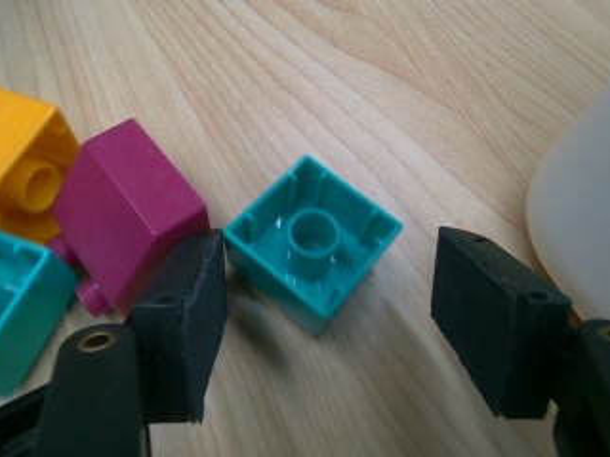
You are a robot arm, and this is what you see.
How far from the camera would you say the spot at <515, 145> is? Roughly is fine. Roughly 0.15 m.
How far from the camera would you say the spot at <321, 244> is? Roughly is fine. Roughly 0.11 m.
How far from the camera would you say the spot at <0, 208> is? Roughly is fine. Roughly 0.09 m.
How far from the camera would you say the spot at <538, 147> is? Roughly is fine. Roughly 0.15 m.
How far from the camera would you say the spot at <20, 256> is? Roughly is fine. Roughly 0.09 m.
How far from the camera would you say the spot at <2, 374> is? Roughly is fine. Roughly 0.09 m.
